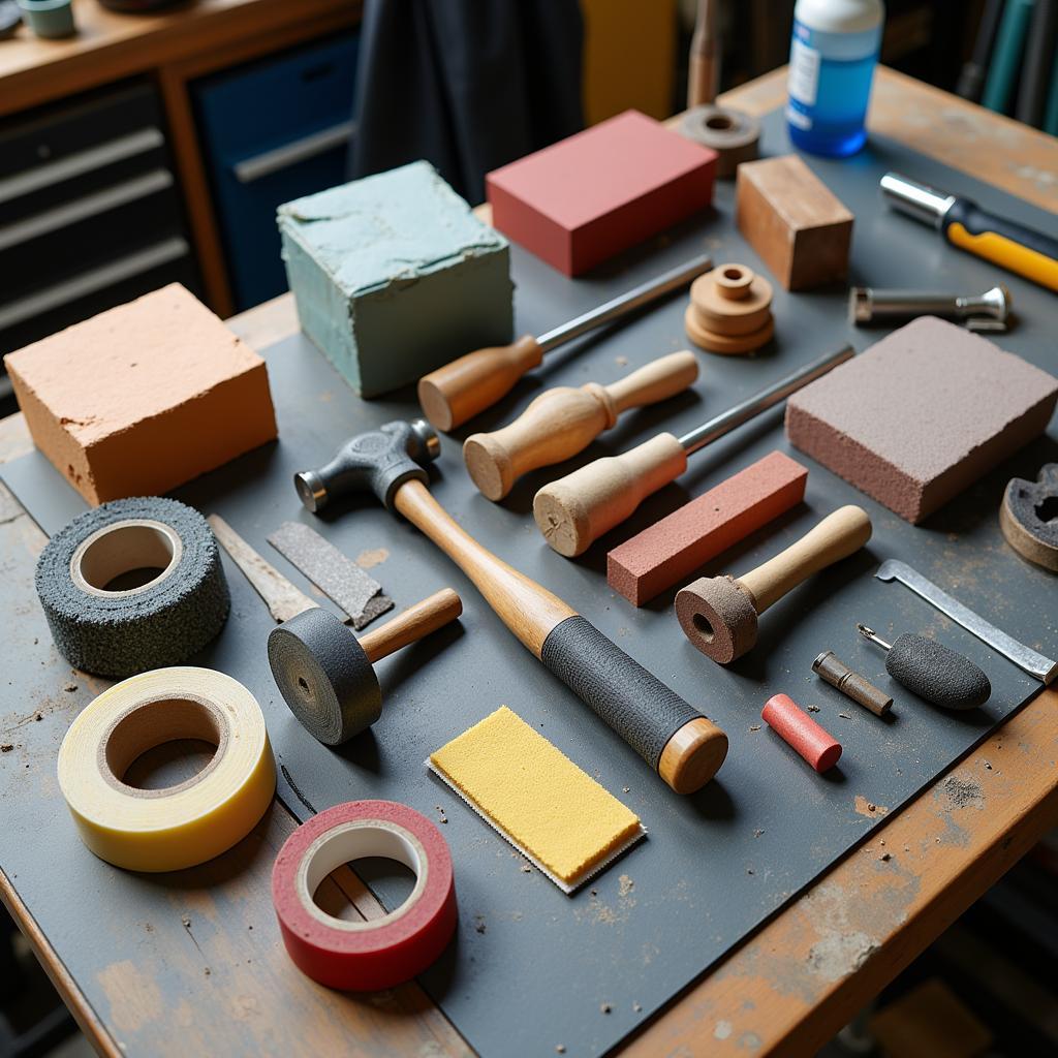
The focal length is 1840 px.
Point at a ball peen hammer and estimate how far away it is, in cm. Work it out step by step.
Location: (529, 608)
Edges: (345, 445), (713, 773)
Size in pixels = √((713 − 345)² + (773 − 445)²) = 493 px
True size ≈ 25.7 cm
Distance = focal length × true size ÷ size in pixels = 1840 × 25.7 ÷ 493 = 95.9 cm
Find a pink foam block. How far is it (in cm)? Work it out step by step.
Location: (601, 190)
Edges: (493, 220), (715, 159)
Size in pixels = √((715 − 493)² + (220 − 159)²) = 230 px
True size ≈ 15.4 cm
Distance = focal length × true size ÷ size in pixels = 1840 × 15.4 ÷ 230 = 123.2 cm
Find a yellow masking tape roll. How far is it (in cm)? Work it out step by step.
Location: (177, 806)
Edges: (75, 821), (261, 715)
Size in pixels = √((261 − 75)² + (821 − 715)²) = 214 px
True size ≈ 10.4 cm
Distance = focal length × true size ÷ size in pixels = 1840 × 10.4 ÷ 214 = 89.4 cm
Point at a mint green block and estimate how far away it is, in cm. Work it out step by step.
Location: (395, 276)
Edges: (276, 219), (511, 329)
Size in pixels = √((511 − 276)² + (329 − 219)²) = 259 px
True size ≈ 15.8 cm
Distance = focal length × true size ÷ size in pixels = 1840 × 15.8 ÷ 259 = 112.2 cm
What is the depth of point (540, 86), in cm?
160.3
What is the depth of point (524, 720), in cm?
94.5
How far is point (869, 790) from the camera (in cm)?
91.2
